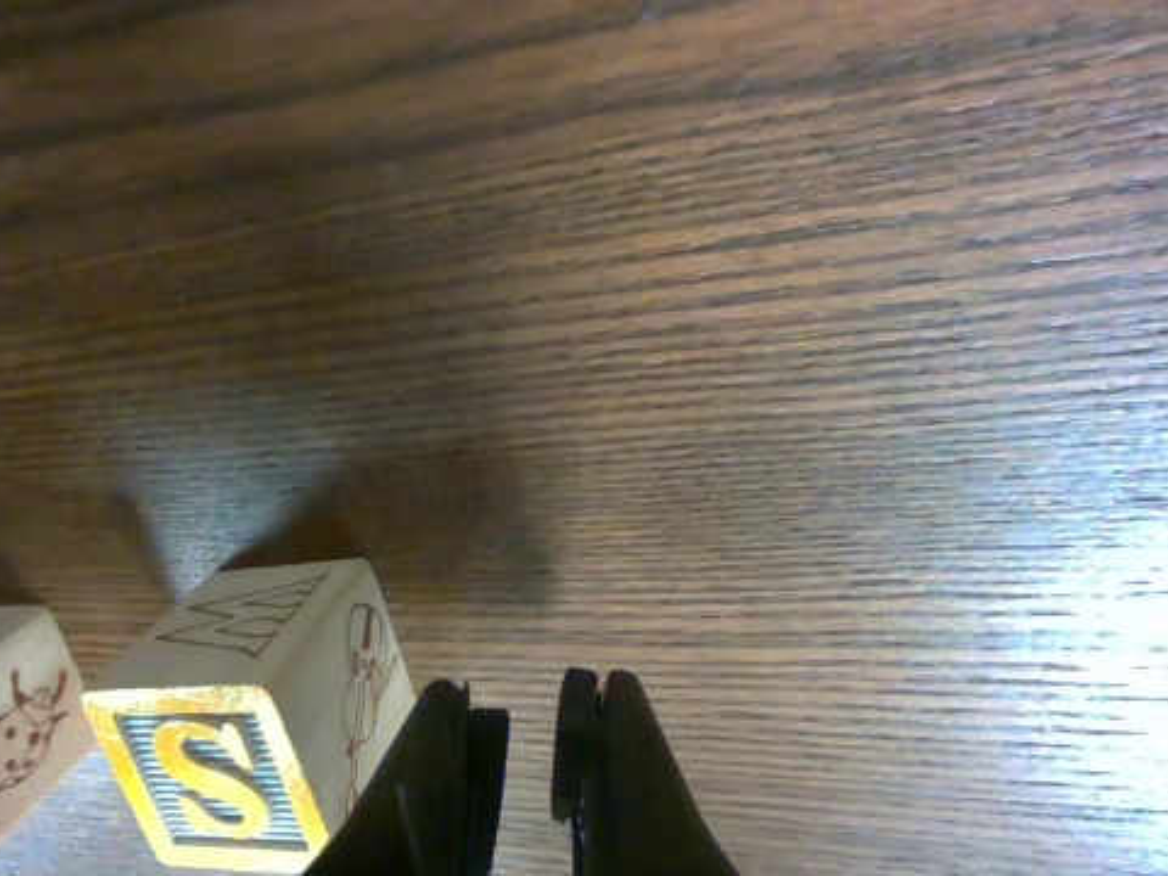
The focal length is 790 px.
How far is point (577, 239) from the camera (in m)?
0.10
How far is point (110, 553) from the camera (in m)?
0.13
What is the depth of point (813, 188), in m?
0.09
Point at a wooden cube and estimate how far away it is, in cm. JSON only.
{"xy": [251, 704], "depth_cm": 9.1}
